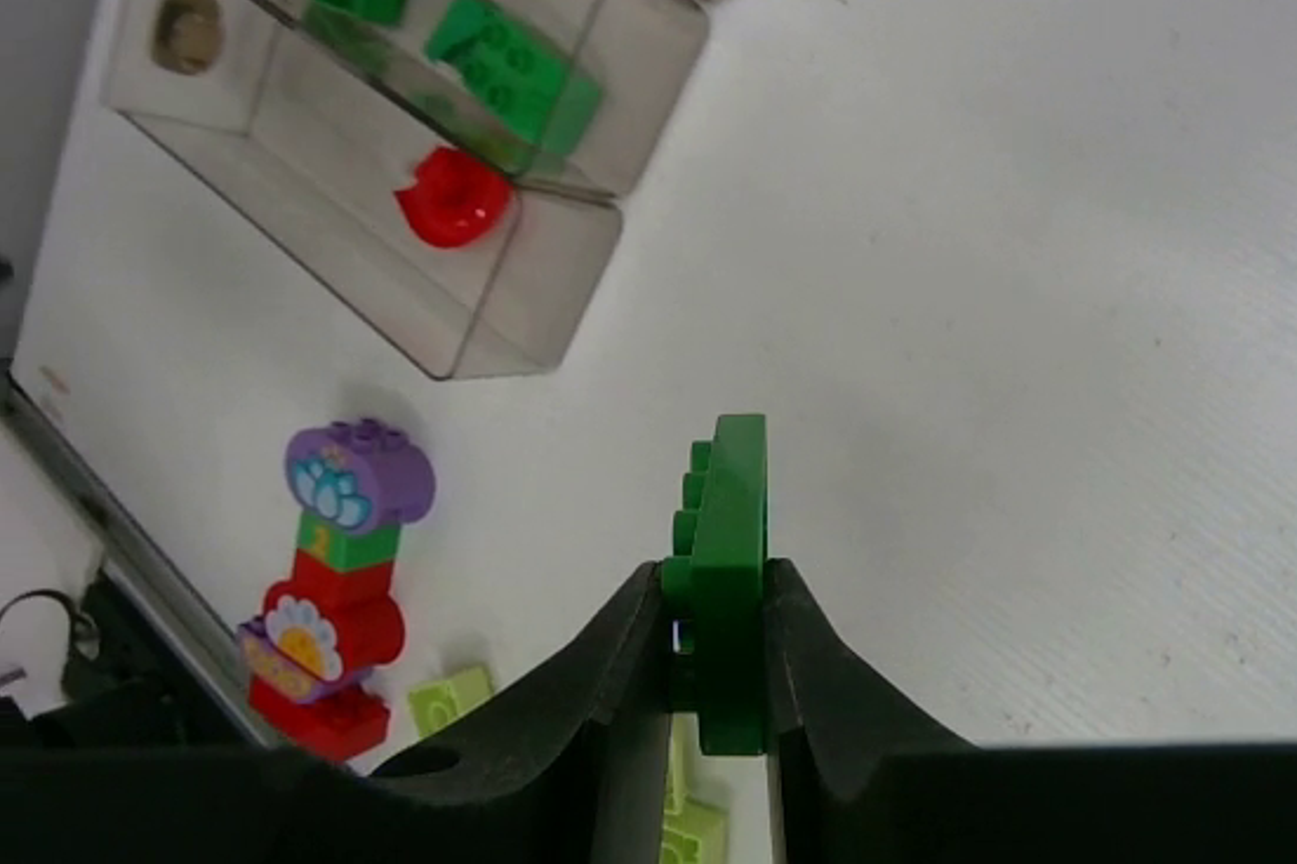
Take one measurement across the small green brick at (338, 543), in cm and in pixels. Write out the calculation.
Real size ≈ 4.4 cm
Edges: (297, 538), (397, 552)
Size in pixels = √((397 - 297)² + (552 - 538)²) = 101 px
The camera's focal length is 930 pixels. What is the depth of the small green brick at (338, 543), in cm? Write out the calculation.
Depth = focal length × real size / size in pixels = 930 × 4.4 / 101 = 40.5 cm
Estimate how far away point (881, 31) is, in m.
0.304
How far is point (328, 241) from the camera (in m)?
0.407
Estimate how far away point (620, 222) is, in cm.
35.8
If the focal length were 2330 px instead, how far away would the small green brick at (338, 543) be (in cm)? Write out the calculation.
Depth = focal length × real size / size in pixels = 2330 × 4.4 / 101 = 101.5 cm
